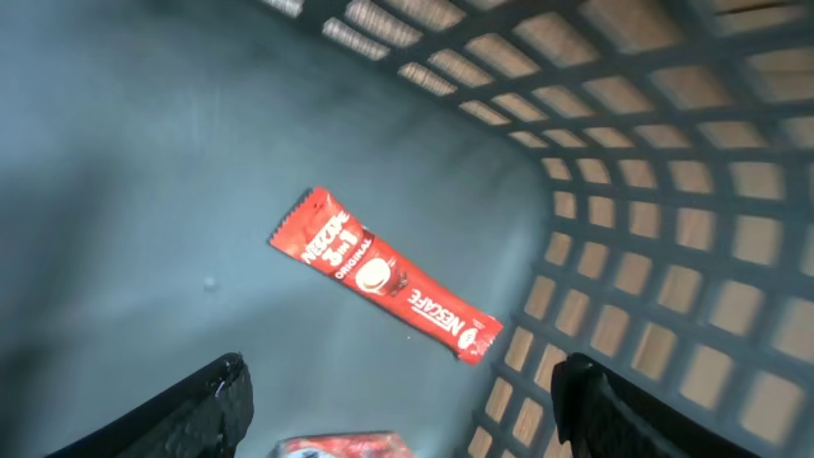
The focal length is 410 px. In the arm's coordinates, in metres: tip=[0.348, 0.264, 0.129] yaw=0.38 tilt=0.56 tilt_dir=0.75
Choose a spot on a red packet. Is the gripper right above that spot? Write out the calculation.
Red packet: pixel (321, 235)
Going straight down, the gripper lands at: (284, 248)
Offset right in the picture: about 0.016 m
Offset up in the picture: about 0.004 m
Picture right, in the arm's axes = (cos(yaw), sin(yaw)) = (cos(0.38), sin(0.38)) = (0.929, 0.371)
Picture up, in the arm's axes = (-sin(yaw), cos(yaw)) = (-0.371, 0.929)
Move = offset right * picture right + offset up * picture up = 0.016 * (0.929, 0.371) + 0.004 * (-0.371, 0.929) = (0.013, 0.010) m
Goal = tip + move = (0.348, 0.264) + (0.013, 0.010) = (0.361, 0.274) m
Length of the move = sqrt(0.013^2 + 0.010^2) = 0.016 m
Lined up (within 0.02 m)? 0.016 < 0.02, so yes
